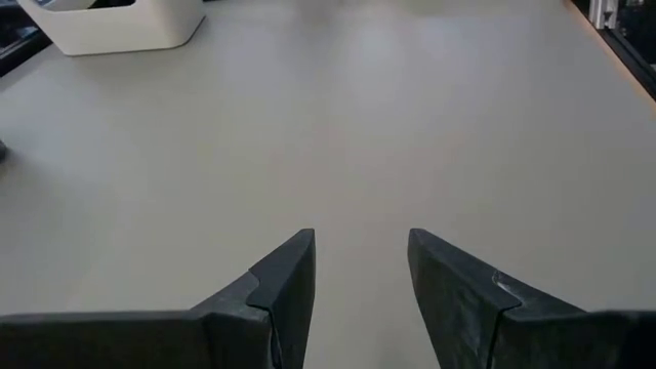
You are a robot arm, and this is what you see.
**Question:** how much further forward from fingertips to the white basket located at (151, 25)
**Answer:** The white basket located at (151, 25): 13.9 in.

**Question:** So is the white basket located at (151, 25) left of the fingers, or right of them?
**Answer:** I'd say left.

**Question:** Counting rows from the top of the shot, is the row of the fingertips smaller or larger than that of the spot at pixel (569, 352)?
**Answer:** The row number is smaller for the fingertips.

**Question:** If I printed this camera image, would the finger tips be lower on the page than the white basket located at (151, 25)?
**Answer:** Yes.

